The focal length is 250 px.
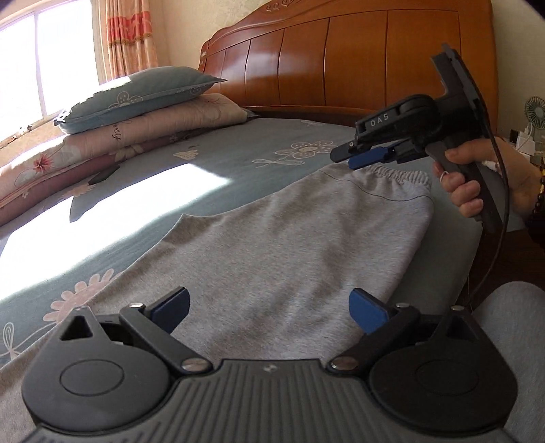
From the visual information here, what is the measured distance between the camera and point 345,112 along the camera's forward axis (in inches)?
32.04

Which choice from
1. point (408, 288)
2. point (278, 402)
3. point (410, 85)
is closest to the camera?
point (278, 402)

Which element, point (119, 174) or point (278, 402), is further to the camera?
point (119, 174)

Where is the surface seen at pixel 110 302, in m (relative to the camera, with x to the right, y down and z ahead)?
(-0.180, 0.081, 0.240)

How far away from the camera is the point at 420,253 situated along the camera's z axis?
0.849ft

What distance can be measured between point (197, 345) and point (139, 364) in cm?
14.9

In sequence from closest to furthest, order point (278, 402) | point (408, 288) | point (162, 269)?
point (278, 402), point (408, 288), point (162, 269)

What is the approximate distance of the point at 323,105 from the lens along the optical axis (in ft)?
2.907

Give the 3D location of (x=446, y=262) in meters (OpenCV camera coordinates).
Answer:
(0.206, 0.038, 0.242)

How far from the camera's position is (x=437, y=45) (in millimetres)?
478

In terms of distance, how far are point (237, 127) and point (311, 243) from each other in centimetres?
88.9

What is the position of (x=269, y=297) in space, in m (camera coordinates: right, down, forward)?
(0.000, 0.062, 0.229)

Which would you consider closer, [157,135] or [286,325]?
[286,325]

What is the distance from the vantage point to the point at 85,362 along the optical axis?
5.0cm

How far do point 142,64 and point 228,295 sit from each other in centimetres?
251.8

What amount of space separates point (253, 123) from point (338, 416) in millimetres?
1143

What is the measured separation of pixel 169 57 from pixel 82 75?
91.8 centimetres

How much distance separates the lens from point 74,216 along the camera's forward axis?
1.561ft

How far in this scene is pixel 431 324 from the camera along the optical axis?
8.1 cm

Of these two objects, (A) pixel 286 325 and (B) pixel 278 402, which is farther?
(A) pixel 286 325

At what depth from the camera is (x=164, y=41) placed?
1863 millimetres

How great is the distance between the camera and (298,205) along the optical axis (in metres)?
0.357

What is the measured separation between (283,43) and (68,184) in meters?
1.084
